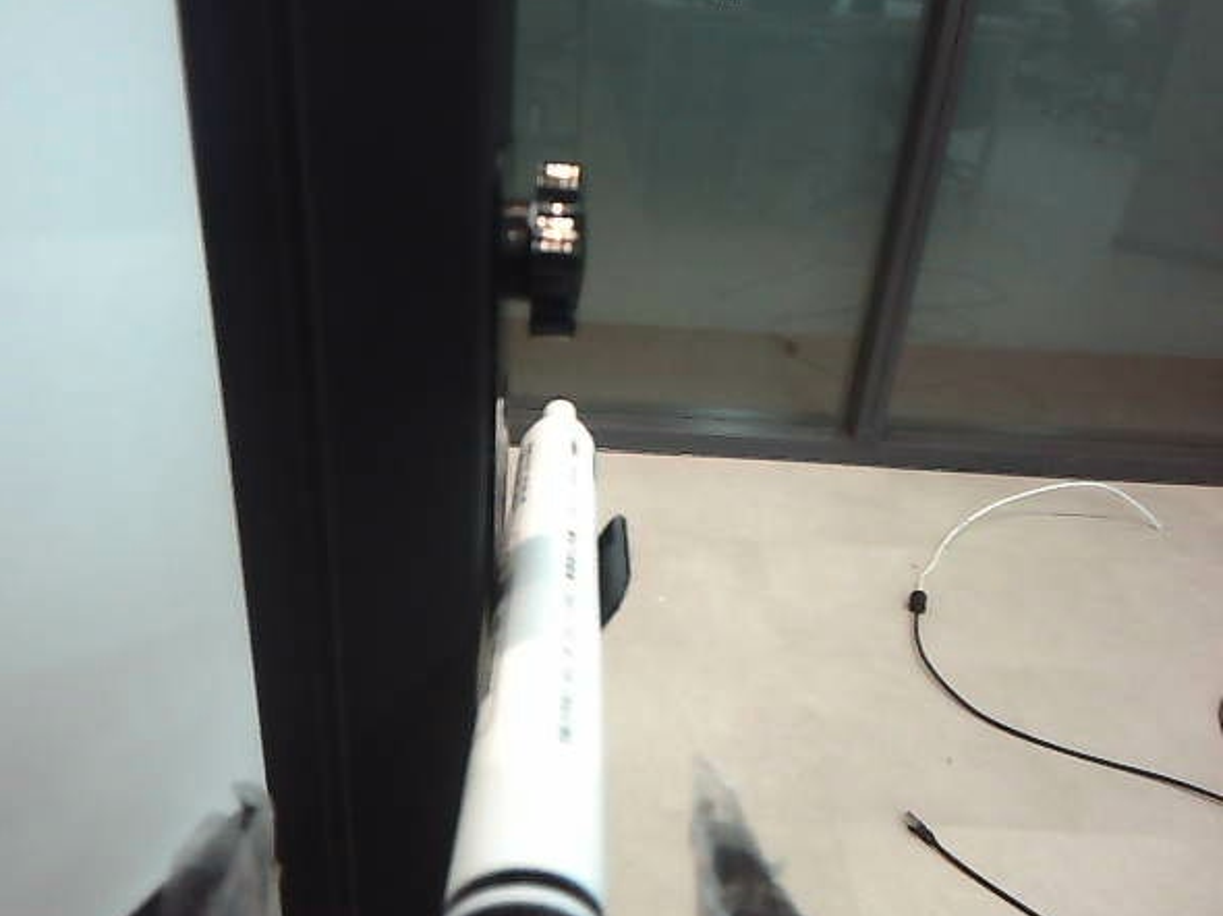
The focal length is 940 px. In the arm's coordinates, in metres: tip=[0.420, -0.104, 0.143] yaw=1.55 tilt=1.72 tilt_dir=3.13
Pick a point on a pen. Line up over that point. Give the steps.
Pen: pixel (537, 684)
Spot straight below the gripper: (483, 821)
Error right in the picture ~ 0.004 m
Error up in the picture ~ 0.017 m
Picture right, in the arm's axes = (cos(yaw), sin(yaw)) = (cos(1.55), sin(1.55)) = (0.021, 1.000)
Picture up, in the arm's axes = (-sin(yaw), cos(yaw)) = (-1.000, 0.021)
Move = error right * picture right + error up * picture up = 0.004 * (0.021, 1.000) + 0.017 * (-1.000, 0.021) = (-0.017, 0.004) m
Target = tip + move = (0.420, -0.104) + (-0.017, 0.004) = (0.403, -0.100) m
Length of the move = sqrt((-0.017)**2 + 0.004**2) = 0.017 m
Lined up before moving (within 0.02 m)? 0.017 < 0.02, so yes
